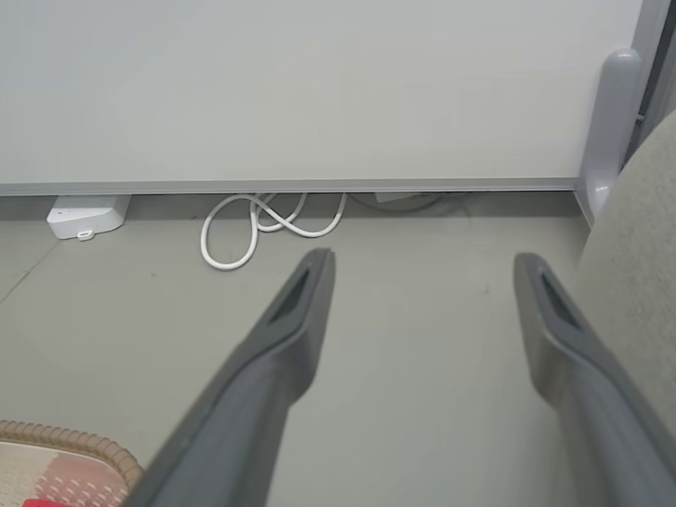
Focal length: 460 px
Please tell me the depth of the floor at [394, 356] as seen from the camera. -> It's roughly 0.49 meters from the lens.
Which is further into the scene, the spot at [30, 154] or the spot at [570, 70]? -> I'd go with the spot at [30, 154].
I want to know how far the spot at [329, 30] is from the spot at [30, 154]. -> Somewhere around 0.44 meters.
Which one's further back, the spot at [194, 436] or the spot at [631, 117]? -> The spot at [631, 117] is the more distant one.
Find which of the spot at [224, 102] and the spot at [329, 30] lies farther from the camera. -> The farther one is the spot at [224, 102].
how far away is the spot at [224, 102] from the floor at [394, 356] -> About 0.35 meters.
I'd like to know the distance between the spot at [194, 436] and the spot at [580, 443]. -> Best guess: 0.06 meters.
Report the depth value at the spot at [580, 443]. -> Estimated at 0.06 meters.
